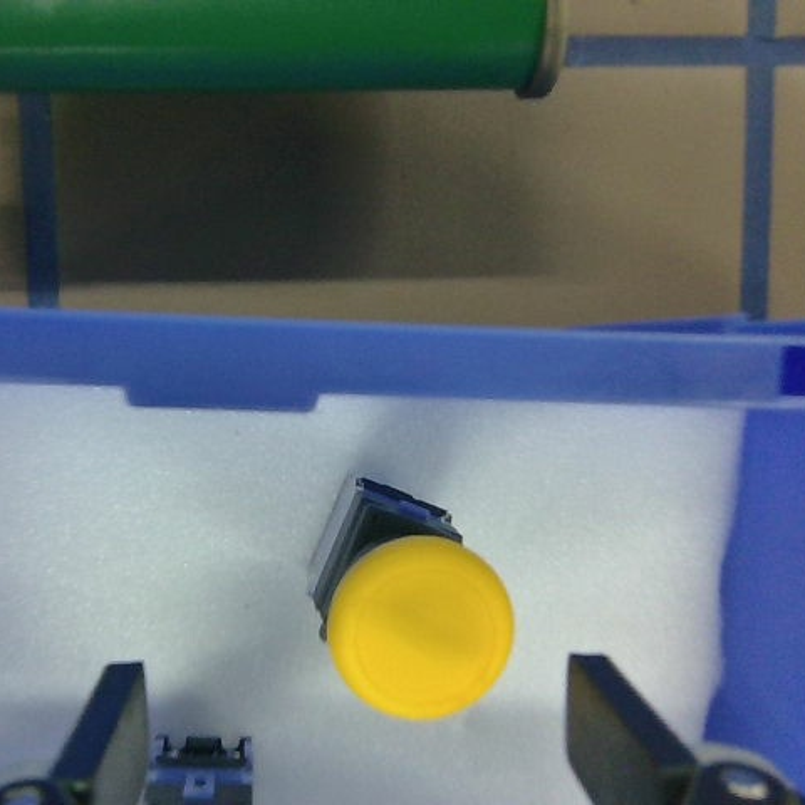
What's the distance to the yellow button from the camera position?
6.3 inches

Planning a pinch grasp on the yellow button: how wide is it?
1.5 inches

